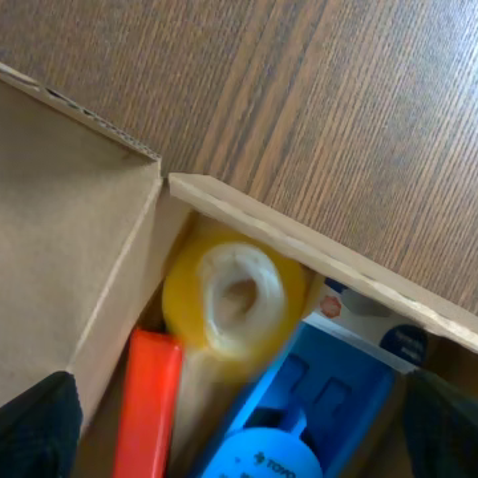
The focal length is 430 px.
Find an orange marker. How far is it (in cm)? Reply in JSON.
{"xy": [146, 405], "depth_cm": 17.5}
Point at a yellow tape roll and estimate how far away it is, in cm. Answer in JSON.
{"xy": [233, 295], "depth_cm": 19.1}
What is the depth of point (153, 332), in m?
0.181
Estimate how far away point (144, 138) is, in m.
0.194
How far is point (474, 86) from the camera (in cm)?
18.8
